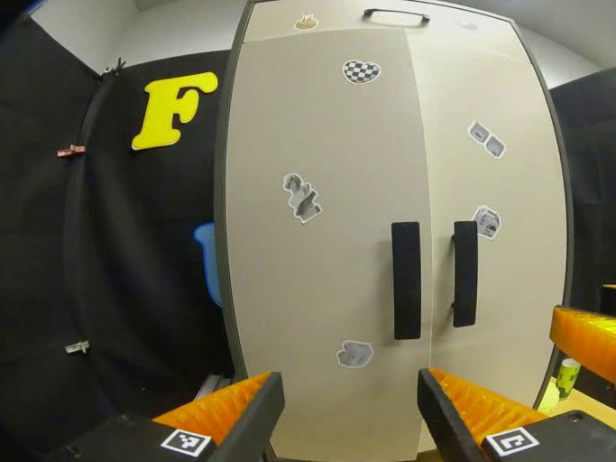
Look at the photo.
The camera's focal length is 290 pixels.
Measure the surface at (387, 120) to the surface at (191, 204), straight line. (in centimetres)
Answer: 74.1 centimetres
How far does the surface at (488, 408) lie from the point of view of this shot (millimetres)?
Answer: 79 millimetres
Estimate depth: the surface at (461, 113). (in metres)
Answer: 0.315 metres
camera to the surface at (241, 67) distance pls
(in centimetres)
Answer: 35.8 centimetres
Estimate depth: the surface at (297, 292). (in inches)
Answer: 13.2 inches
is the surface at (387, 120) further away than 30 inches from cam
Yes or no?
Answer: no
